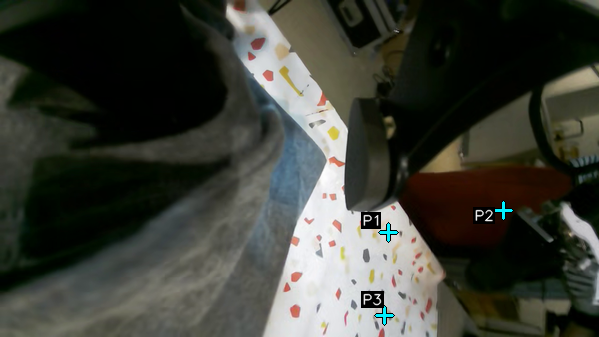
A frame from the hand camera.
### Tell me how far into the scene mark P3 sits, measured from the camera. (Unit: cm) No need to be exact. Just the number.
27

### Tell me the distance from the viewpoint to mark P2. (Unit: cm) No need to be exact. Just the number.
62

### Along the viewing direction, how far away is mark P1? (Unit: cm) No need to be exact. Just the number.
30

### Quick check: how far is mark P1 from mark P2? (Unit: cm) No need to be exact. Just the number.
51

